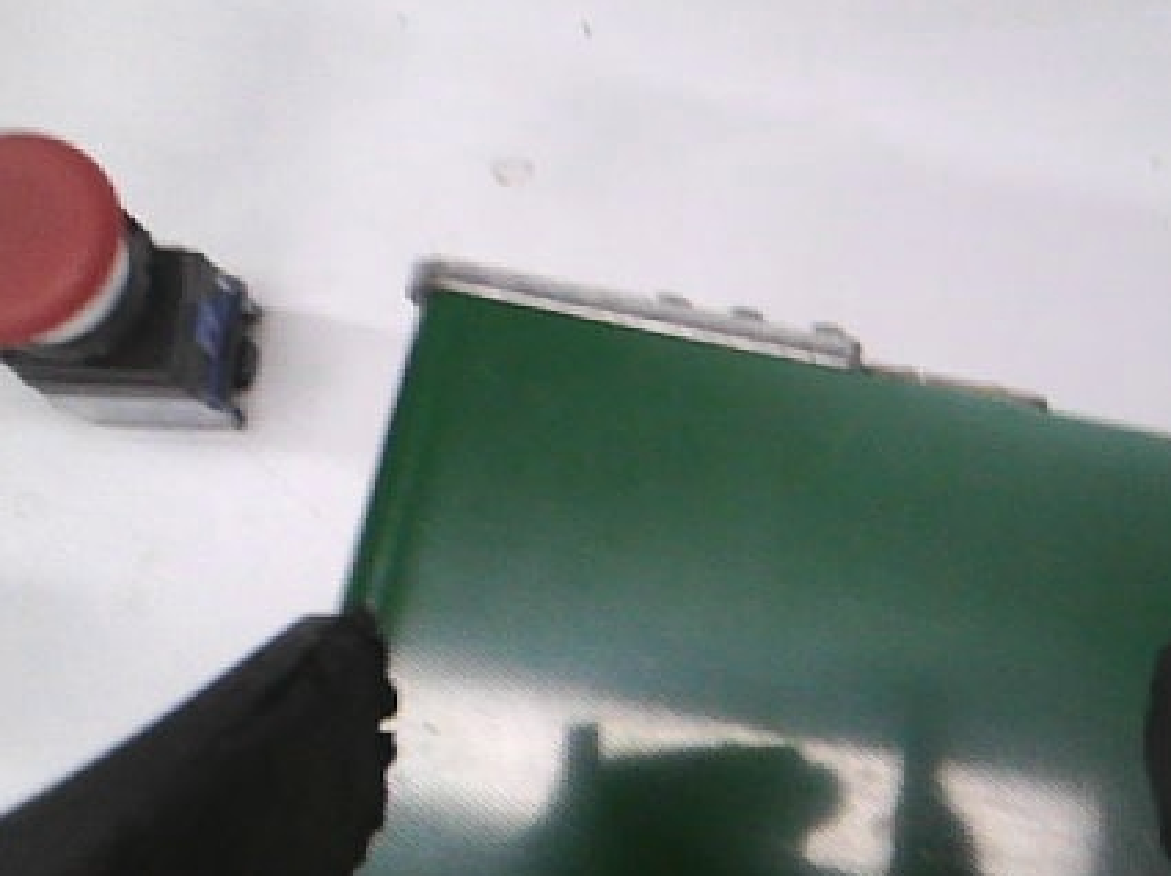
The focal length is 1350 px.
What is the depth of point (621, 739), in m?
0.215
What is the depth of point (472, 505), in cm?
22.5
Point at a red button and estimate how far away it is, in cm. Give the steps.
Pixel: (9, 238)
Opposite edges: (9, 136), (9, 345)
Apparent span = 345 - 136 = 209 px
Actual span ≈ 3.7 cm
Distance from the camera = focal length × actual span / apparent span = 1350 × 3.7 / 209 = 23.9 cm
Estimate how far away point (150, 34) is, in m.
0.324
